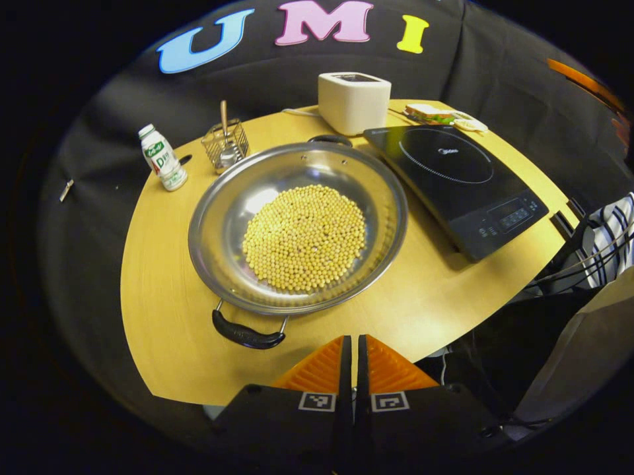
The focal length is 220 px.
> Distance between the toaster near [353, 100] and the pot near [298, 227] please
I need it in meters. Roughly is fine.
As the crow flies, the toaster near [353, 100] to the pot near [298, 227] is 0.33 m.
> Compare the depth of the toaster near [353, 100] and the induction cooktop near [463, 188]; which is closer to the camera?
Depth-wise, of the toaster near [353, 100] and the induction cooktop near [463, 188], the nearer is the induction cooktop.
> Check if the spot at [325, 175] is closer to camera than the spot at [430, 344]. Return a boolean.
False
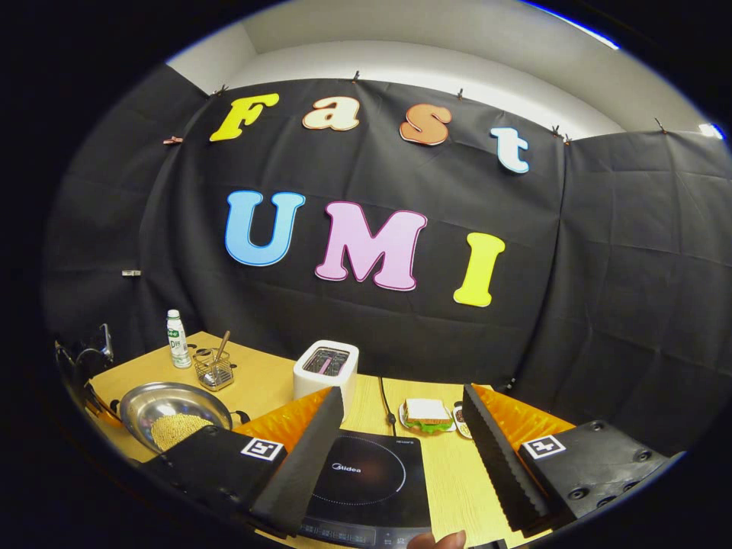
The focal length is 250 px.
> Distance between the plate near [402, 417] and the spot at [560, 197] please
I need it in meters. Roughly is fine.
As the crow flies, the plate near [402, 417] to the spot at [560, 197] is 1.20 m.
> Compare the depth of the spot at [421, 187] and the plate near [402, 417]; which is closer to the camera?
Depth-wise, of the spot at [421, 187] and the plate near [402, 417], the nearer is the plate near [402, 417].
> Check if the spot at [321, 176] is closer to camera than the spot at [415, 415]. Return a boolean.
False
